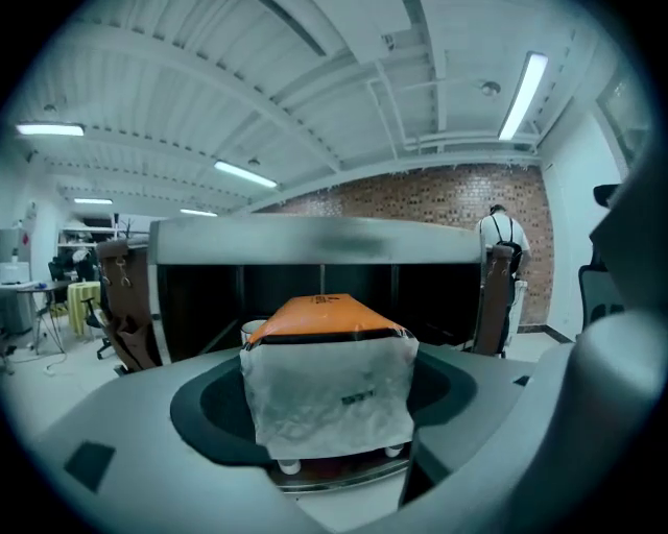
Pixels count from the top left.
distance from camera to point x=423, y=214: 2.16 metres
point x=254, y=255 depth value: 0.23 metres
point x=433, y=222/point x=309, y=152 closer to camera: point x=433, y=222
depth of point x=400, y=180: 2.32 metres
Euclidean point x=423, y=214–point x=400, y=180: 0.69 metres
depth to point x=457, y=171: 1.85 metres
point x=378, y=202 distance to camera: 2.53 metres
